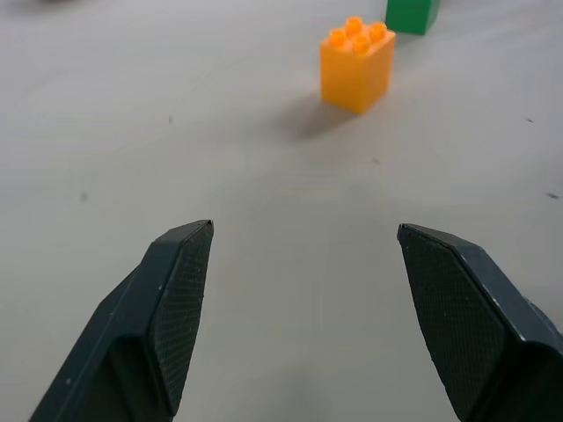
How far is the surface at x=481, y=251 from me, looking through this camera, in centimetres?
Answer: 7.3
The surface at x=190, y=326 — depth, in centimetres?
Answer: 7.7
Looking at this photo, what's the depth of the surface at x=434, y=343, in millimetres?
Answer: 79
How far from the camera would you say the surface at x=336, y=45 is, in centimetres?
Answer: 20.9
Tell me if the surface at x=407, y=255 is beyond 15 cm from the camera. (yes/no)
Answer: No
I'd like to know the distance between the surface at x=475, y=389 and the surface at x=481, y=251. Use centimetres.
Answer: 2.7
